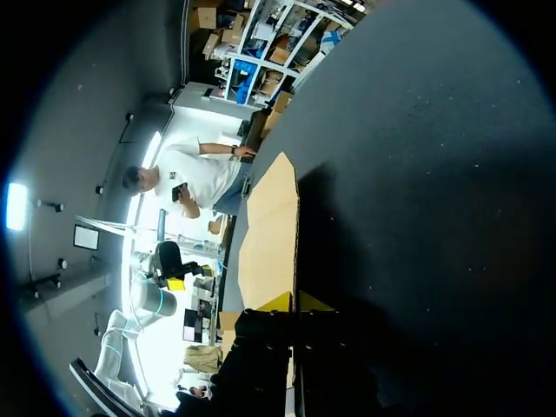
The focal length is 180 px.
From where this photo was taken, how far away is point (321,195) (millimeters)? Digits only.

149

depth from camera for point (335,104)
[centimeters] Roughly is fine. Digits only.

16

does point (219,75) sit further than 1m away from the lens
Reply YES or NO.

YES

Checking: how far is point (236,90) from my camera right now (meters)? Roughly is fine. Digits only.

2.68

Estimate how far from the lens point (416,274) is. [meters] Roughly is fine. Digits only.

0.06

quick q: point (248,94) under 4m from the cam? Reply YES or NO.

YES

